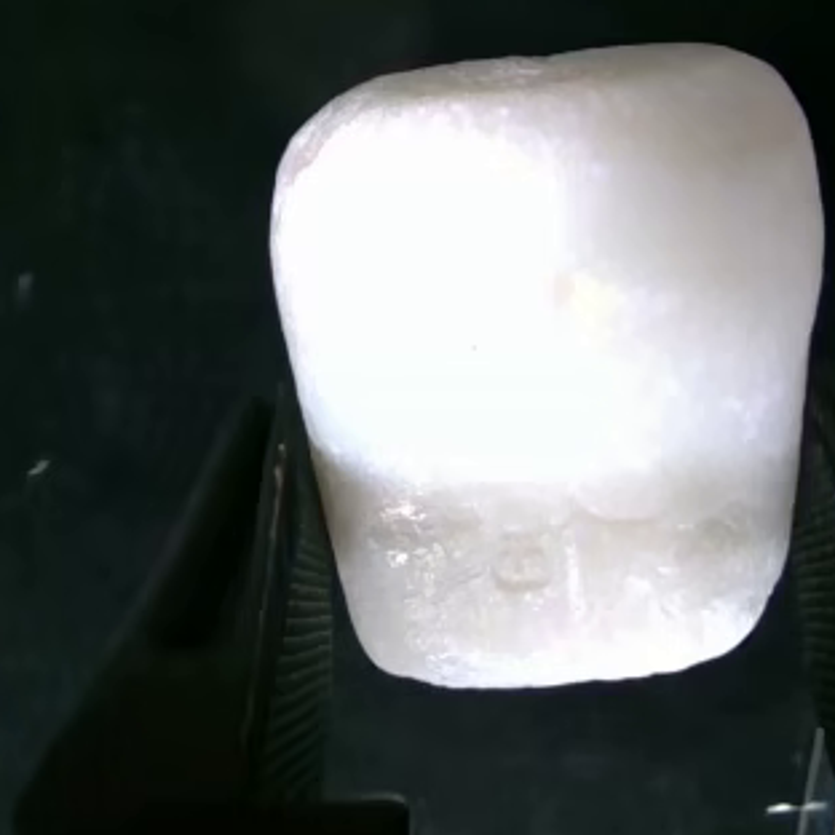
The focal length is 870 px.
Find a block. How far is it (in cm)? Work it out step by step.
Location: (544, 365)
Opposite edges: (298, 395), (809, 344)
Span in pixels = √((809 − 298)² + (395 − 344)²) = 514 px
Real span ≈ 6.2 cm
Depth = focal length × real span ÷ span in pixels = 870 × 6.2 ÷ 514 = 10.5 cm
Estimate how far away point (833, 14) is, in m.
0.097
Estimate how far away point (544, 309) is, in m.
0.096
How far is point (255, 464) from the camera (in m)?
0.104
